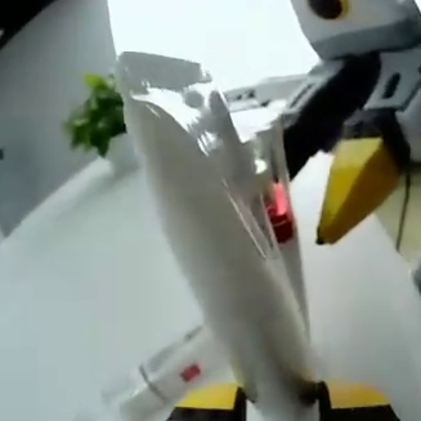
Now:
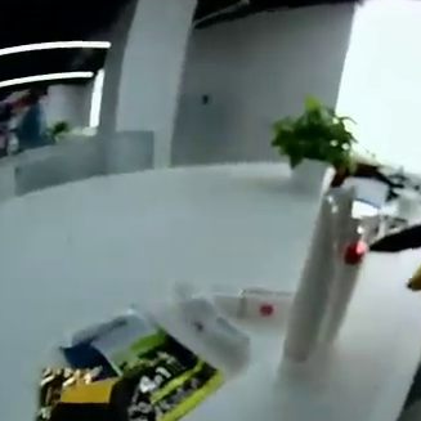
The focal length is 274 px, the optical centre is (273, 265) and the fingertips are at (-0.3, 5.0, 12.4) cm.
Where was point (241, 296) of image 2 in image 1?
[146, 385]
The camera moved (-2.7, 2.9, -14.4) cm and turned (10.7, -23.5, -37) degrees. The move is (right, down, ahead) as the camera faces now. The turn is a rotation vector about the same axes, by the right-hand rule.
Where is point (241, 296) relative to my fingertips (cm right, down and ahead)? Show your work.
Same point in image 1: (146, 385)
Lens distortion: noticeable, but triangulation still works here
Without the rotation = (146, 385) rotated by (-10.7, 23.5, 37) degrees = (199, 363)
Disparity in y = 363 - 296 = 67 px
Pixels from centre = 363 - 265 = 98 px
Depth = (focal length * move down - pixels from centre * move ahead) / disparity = (274 * 2.9 - 98 * (-14.4)) / 67 = (794.6 - (-1411.2)) / 67 = 2205.8 / 67 = 32.9 cm
Right of the camera = (x - centre x) * depth / focal length = (241 - 273) * 32.9 / 274 = -3.8 cm
Down from the camera = (y - centre y) * depth / focal length = (296 - 265) * 32.9 / 274 = 3.7 cm
Offset = (right, down, depth) - fingertips = (-3.8, 3.7, 32.9) - (-0.3, 5.0, 12.4) = (-3.5, -1.3, 20.5) cm
Between the fingers? no
